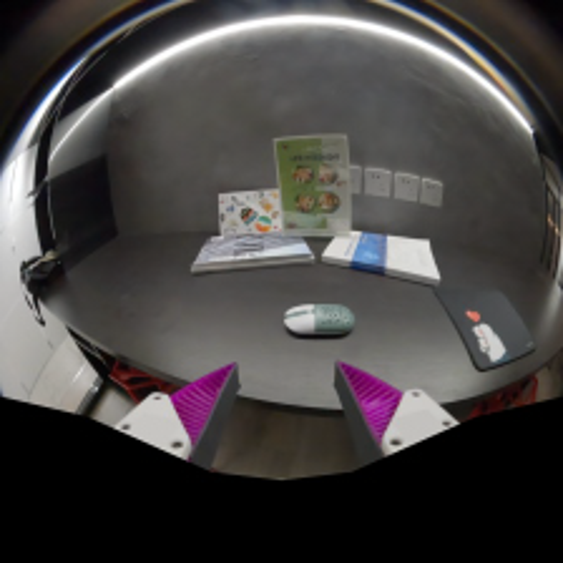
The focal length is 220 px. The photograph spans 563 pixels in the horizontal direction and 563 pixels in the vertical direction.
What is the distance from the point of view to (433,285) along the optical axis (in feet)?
1.397

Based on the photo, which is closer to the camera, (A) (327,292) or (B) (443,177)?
(A) (327,292)

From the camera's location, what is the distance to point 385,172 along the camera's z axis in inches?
22.75

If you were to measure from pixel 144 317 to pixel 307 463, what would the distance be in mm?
1064

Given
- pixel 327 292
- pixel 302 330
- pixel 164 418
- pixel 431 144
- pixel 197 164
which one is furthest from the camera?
pixel 197 164

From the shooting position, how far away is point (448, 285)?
16.71 inches

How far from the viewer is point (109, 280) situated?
0.492 meters

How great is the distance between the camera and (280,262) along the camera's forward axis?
0.521 meters

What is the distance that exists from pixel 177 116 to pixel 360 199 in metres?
0.750

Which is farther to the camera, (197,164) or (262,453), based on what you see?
(262,453)

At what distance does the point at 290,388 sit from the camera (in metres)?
0.243

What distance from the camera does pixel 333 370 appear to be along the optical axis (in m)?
0.264

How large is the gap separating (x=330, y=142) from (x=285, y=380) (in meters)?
0.585

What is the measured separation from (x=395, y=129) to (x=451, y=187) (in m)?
0.279

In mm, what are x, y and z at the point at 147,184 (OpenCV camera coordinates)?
(-575, -410, 739)

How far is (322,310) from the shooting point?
1.083 feet

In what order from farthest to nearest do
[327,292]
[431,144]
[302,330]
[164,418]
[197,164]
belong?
[197,164]
[431,144]
[327,292]
[302,330]
[164,418]

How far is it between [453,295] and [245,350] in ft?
1.504

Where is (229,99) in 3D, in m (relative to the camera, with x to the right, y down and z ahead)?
(-0.177, -0.620, 0.536)

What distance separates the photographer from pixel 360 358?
0.278m

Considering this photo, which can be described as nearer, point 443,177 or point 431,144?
point 431,144

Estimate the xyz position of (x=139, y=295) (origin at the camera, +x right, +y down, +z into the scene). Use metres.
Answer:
(-0.325, 0.033, 0.425)

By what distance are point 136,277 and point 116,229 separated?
668 millimetres
